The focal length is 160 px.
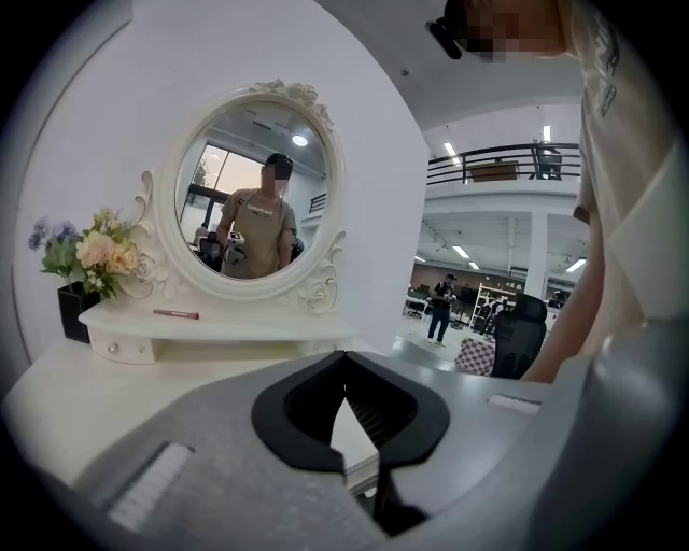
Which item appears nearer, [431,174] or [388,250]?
[388,250]

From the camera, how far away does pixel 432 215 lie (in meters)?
3.083

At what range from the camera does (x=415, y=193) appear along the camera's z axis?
0.903 metres

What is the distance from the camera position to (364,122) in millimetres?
564

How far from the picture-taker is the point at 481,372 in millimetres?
1934

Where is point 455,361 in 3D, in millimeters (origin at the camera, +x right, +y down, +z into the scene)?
(1999, 1609, 2375)

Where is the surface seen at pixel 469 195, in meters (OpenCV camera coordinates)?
(2.187, -1.345, 2.272)

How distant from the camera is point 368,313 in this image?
77.5cm

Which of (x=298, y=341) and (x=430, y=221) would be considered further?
(x=430, y=221)

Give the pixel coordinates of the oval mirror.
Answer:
(258,193)

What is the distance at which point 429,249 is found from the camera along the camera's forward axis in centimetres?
477.3

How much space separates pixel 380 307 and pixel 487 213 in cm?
286.3

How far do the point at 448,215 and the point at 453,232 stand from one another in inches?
49.45

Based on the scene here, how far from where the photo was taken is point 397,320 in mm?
988

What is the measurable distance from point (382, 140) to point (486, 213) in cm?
271.9

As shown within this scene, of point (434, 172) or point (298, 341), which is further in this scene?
point (434, 172)

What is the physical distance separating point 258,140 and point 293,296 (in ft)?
1.666

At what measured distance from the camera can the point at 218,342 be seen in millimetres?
286
